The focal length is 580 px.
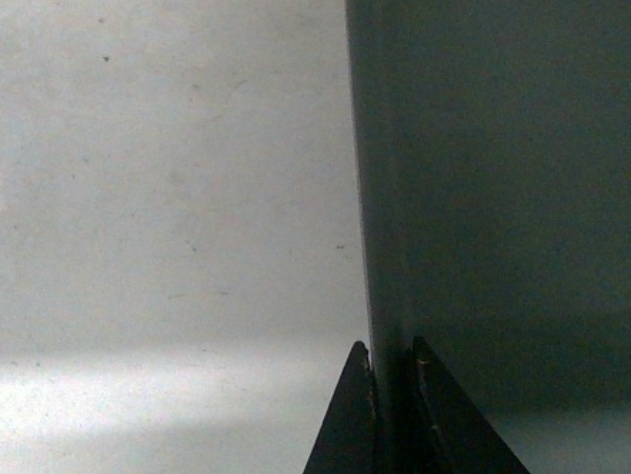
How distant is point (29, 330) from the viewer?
19.0cm

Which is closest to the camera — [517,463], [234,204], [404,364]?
[517,463]

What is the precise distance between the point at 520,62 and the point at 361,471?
10.6cm

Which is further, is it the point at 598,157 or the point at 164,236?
the point at 164,236

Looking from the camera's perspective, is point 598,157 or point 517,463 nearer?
point 517,463

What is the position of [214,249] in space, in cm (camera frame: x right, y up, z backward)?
(-3.6, -0.4, -20.2)

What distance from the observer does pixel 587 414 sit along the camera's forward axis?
0.326 ft

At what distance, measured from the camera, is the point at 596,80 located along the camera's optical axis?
131mm

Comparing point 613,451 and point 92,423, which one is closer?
point 613,451

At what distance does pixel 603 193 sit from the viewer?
117 millimetres

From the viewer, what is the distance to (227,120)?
0.767ft

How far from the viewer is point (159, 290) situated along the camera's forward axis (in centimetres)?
19.6

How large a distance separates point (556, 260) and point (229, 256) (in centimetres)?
11.8

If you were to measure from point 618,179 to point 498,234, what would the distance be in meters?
0.030

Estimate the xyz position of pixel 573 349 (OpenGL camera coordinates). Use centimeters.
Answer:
(4.7, -2.1, -10.4)

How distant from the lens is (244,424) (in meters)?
0.173

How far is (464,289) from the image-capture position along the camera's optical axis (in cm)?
10.9

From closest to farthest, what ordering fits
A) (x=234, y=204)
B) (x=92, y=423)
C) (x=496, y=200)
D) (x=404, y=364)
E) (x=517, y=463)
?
1. (x=517, y=463)
2. (x=404, y=364)
3. (x=496, y=200)
4. (x=92, y=423)
5. (x=234, y=204)

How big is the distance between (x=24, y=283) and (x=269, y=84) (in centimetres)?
11.8

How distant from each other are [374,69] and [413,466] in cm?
8.6

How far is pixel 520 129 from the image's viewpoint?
12.5 cm

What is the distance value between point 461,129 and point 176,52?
166mm

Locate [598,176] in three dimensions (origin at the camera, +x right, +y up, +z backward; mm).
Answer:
(60, 13, -119)
